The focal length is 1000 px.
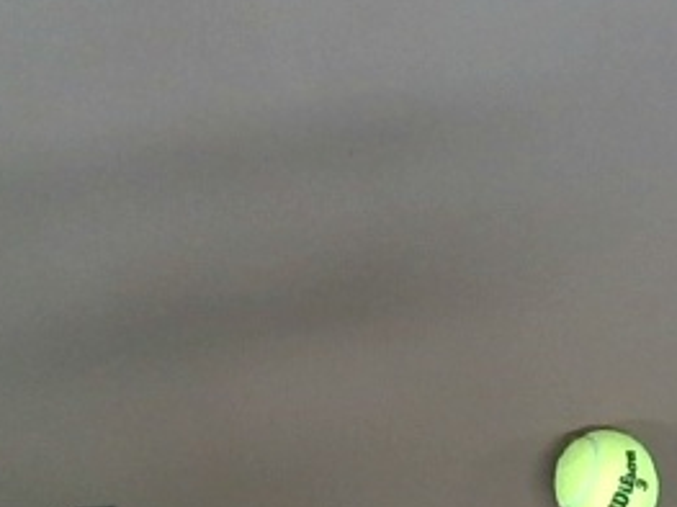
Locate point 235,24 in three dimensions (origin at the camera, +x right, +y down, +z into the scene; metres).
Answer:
(-0.064, -0.146, 0.636)

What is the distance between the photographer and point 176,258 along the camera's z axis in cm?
68.9

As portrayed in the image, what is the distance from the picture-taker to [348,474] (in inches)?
28.37

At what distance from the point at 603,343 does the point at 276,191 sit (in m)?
0.242

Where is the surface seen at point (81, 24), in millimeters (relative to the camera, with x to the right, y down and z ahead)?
(-162, -146, 649)

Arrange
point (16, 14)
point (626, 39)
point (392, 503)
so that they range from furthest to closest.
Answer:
1. point (392, 503)
2. point (16, 14)
3. point (626, 39)

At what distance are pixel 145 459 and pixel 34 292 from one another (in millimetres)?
139

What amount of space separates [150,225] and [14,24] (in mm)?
154

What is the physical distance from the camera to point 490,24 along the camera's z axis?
0.614 metres

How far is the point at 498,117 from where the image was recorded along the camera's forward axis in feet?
2.072

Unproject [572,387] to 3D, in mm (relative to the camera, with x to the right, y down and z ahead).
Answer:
(161, 92, 680)

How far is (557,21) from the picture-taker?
0.608m

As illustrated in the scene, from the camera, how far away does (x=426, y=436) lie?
0.705 metres

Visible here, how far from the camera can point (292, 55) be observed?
0.637 meters

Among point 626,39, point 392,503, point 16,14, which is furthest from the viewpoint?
point 392,503

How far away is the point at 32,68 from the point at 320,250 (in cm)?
21.8

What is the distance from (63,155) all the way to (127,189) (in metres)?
0.046

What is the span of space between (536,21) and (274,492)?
0.375m

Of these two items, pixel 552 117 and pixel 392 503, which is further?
pixel 392 503

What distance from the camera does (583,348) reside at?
67.1 cm

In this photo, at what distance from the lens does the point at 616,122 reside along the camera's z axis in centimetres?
62.2
